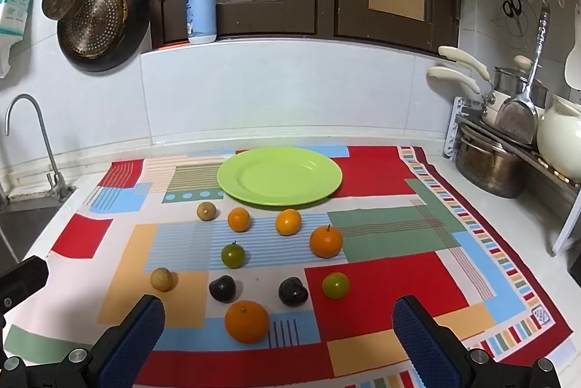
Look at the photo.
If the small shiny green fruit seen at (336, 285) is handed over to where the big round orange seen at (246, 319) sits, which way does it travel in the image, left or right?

Left

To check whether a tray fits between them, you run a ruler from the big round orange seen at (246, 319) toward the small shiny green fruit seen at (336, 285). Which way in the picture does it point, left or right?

Right

